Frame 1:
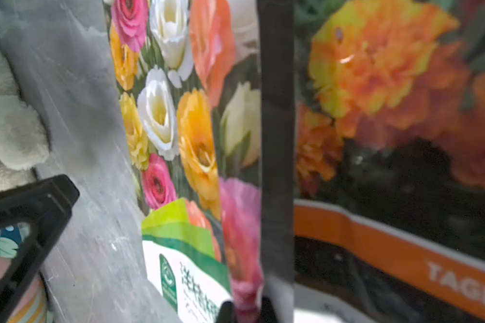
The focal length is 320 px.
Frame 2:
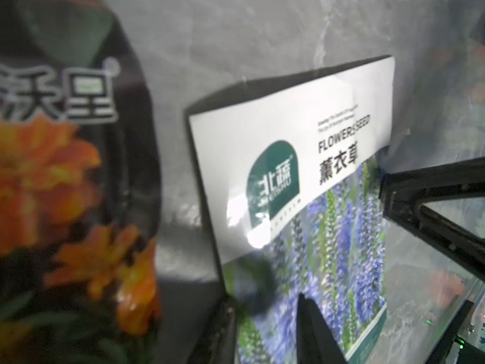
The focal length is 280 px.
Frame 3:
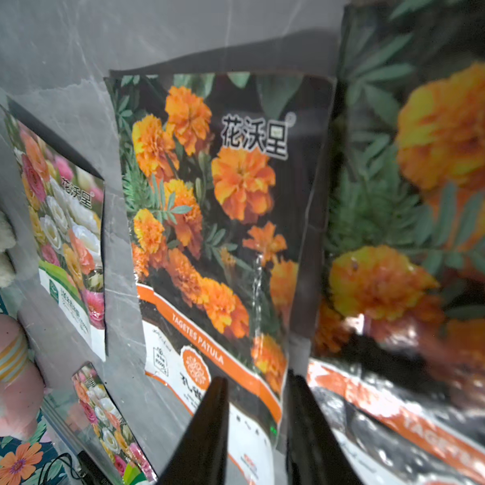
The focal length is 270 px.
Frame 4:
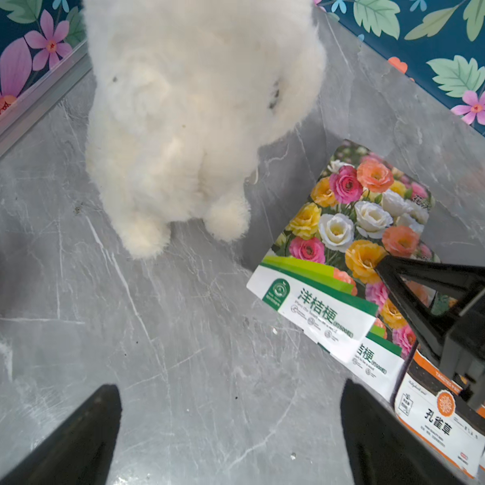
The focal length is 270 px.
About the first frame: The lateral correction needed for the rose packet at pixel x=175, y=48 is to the left.
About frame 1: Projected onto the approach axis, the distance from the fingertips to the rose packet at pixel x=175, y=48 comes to 4.6 centimetres.
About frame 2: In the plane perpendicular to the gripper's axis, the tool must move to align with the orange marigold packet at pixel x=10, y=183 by 4.9 centimetres to the left and 5.9 centimetres up.
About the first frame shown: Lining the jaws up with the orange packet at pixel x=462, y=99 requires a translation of 3.9 centimetres to the right and 6.6 centimetres up.
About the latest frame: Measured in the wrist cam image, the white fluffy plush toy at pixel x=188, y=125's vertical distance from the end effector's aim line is 7.9 centimetres up.
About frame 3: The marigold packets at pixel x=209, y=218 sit 6.2 centimetres from the gripper's fingertips.
